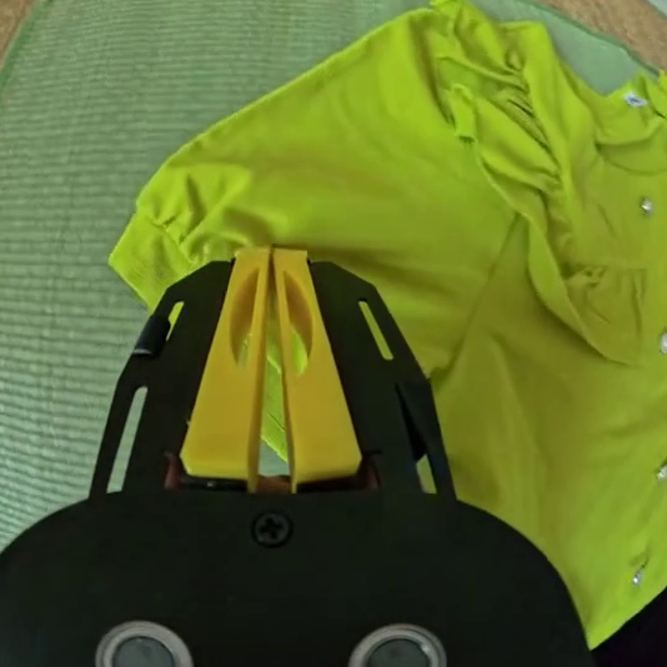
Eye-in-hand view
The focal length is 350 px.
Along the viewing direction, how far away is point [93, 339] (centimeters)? Approximately 15.8 cm.
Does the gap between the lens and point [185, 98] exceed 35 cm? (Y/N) N.
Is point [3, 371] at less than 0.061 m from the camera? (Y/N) N.
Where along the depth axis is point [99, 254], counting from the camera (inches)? Approximately 6.2 in.
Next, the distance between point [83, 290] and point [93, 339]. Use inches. Approximately 1.1 in.
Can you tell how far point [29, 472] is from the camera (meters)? Approximately 0.152 m.
